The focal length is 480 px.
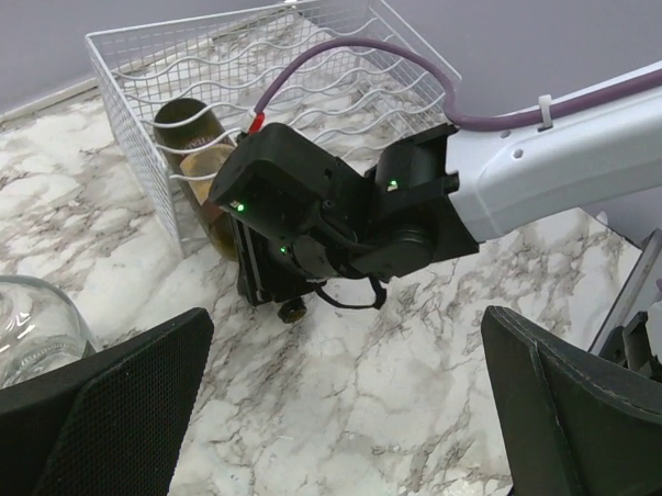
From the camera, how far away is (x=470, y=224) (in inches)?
10.98

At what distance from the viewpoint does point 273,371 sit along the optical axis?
1.594ft

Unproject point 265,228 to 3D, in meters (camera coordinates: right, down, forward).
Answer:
(-0.044, -0.013, 0.326)

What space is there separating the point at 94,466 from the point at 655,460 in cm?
9.1

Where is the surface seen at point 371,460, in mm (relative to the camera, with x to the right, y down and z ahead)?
(39, 204, 448)

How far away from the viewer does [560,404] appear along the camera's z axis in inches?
3.49

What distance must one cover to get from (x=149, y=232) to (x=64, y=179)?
0.127m

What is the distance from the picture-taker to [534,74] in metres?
0.675

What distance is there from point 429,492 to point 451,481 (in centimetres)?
2.5

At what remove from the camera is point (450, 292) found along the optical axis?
0.571 m

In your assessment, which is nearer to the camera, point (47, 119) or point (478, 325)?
point (478, 325)

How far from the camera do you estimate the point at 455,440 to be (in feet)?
1.539

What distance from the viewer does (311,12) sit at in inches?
34.54

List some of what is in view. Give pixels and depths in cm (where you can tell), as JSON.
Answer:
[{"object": "white wire wine rack", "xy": [338, 65]}, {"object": "bottle", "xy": [193, 169], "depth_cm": 50.7}]

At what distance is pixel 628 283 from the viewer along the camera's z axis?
24.41 inches

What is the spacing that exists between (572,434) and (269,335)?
442 mm

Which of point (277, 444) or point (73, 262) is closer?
point (277, 444)

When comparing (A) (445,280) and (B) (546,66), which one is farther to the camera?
(B) (546,66)
